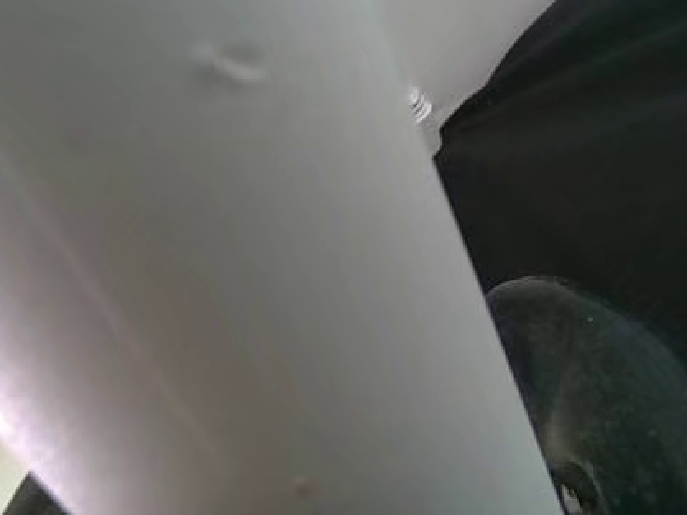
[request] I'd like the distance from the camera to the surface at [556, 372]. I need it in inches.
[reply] Approx. 3 inches
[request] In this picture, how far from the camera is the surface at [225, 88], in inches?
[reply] Approx. 2 inches
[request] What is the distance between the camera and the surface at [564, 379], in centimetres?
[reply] Approx. 7 centimetres
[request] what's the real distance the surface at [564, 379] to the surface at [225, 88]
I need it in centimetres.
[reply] Approx. 5 centimetres
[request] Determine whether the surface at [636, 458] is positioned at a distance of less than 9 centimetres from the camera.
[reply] Yes
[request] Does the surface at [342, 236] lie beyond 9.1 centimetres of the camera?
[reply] No
